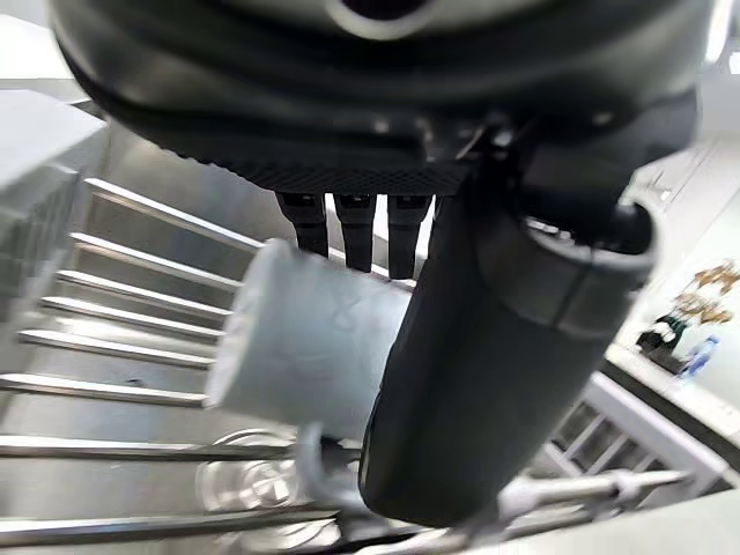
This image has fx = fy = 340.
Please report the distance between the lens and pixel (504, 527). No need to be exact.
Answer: 94 millimeters
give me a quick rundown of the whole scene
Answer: A black robotic hand is at a white cup above a stainless steel sink with a metal bar rack across it. The sink drain shows below the rack. Off to the right there's a pale counter with a dark vase of dried-looking flowers and a small blue and white ornament.
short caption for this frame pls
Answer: Robot hand with white cup over sink rack
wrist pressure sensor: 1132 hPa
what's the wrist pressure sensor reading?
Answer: The wrist pressure sensor reads 1132 hPa.
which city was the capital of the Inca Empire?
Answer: Cusco was the capital of the Inca Empire.
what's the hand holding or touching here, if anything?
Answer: The black robotic fingers appear to be gripping a white cup tilted on its side.
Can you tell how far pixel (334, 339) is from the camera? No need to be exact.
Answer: 111 millimeters
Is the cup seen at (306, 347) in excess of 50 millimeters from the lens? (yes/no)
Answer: Yes
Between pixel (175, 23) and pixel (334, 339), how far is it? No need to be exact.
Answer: 87 millimeters
